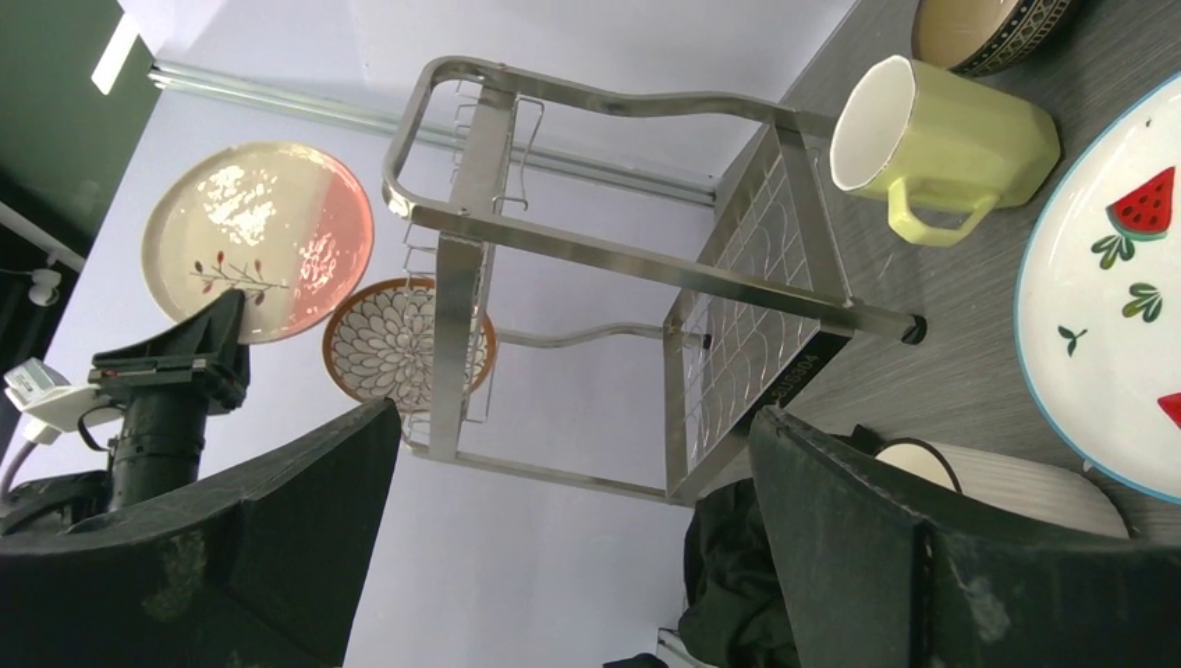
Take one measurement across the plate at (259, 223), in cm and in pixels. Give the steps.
Physical size ~ 21.0 cm
Edge pixels: (156, 206), (362, 273)
Size in the image = sqrt((362 - 156)**2 + (273 - 206)**2) = 217 px
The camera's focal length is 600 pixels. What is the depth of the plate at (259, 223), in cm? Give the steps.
Distance from the camera = focal length * physical size / size in the image = 600 * 21.0 / 217 = 58.1 cm
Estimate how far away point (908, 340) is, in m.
0.46
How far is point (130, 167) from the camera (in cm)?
90.8
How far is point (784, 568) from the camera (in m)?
0.12
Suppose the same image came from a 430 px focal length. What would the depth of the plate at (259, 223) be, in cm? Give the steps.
Distance from the camera = focal length * physical size / size in the image = 430 * 21.0 / 217 = 41.6 cm
